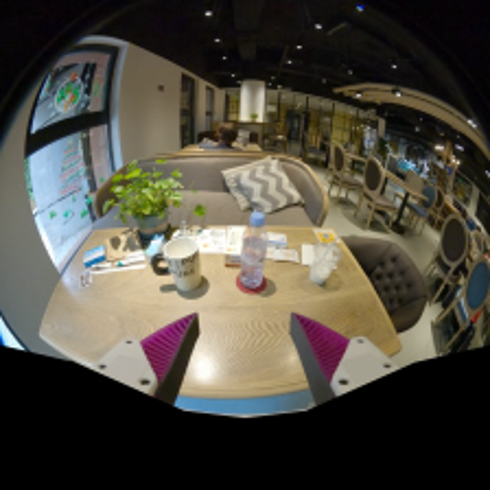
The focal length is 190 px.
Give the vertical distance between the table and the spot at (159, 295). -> approximately 0.0 centimeters
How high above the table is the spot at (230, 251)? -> approximately 5.1 centimeters
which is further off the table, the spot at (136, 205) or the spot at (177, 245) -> the spot at (136, 205)
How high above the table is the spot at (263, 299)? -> approximately 0.0 centimeters
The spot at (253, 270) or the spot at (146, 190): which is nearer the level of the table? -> the spot at (253, 270)
